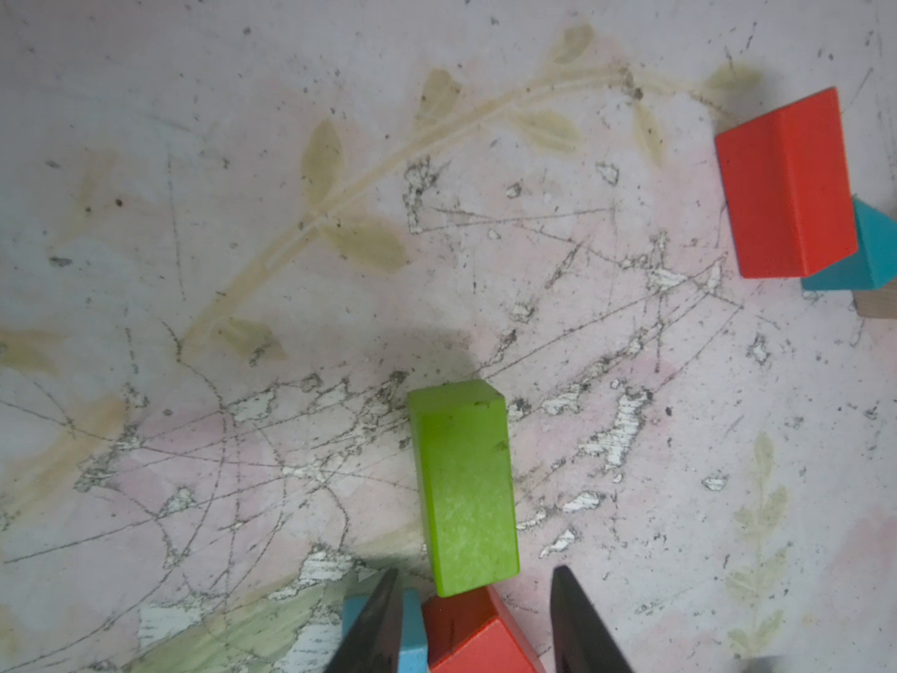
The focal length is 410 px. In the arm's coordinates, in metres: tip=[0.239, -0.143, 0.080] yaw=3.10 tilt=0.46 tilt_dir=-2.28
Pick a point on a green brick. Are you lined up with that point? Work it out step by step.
Green brick: pixel (465, 488)
Where the gripper would land: (442, 513)
Error right in the picture ≈ 0.008 m
Error up in the picture ≈ 0.007 m
Picture right, in the arm's axes = (cos(yaw), sin(yaw)) = (cos(3.10), sin(3.10)) = (-0.999, 0.042)
Picture up, in the arm's axes = (-sin(yaw), cos(yaw)) = (-0.042, -0.999)
Move = error right × picture right + error up × picture up = 0.008 × (-0.999, 0.042) + 0.007 × (-0.042, -0.999) = (-0.008, -0.007) m
Target = tip + move = (0.239, -0.143) + (-0.008, -0.007) = (0.231, -0.150) m
Distance to move = √((-0.008)² + (-0.007)²) = 0.011 m
Lined up (within 0.02 m)? 0.011 < 0.02, so yes
